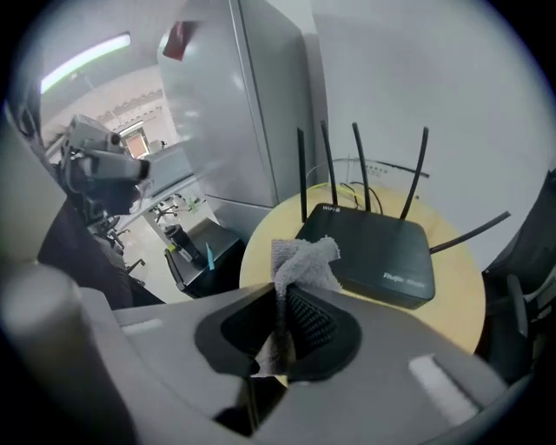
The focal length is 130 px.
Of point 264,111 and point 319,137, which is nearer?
point 264,111

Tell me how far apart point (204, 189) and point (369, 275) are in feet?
2.567

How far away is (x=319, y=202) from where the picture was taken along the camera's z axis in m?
0.397

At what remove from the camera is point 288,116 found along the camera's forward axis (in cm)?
42.2

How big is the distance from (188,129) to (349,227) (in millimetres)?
683

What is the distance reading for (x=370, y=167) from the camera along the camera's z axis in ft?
1.384

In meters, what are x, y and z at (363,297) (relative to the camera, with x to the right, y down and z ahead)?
(0.128, 0.120, 0.164)

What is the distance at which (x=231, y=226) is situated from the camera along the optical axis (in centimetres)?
74.6

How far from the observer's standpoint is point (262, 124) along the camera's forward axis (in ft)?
1.067

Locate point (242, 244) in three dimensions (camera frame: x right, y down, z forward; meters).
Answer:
(-0.201, 0.137, 0.693)

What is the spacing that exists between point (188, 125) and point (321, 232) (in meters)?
0.648

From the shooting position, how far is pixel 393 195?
14.21 inches

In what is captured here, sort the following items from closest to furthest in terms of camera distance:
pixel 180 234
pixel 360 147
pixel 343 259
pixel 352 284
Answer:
pixel 352 284 → pixel 343 259 → pixel 360 147 → pixel 180 234

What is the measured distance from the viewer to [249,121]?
29.9 cm

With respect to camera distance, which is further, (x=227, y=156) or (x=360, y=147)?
(x=227, y=156)

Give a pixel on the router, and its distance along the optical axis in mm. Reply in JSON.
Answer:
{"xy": [374, 252], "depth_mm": 184}

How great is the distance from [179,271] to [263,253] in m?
0.561

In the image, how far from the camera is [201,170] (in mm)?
564

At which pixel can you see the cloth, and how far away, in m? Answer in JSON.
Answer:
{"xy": [305, 262], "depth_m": 0.109}
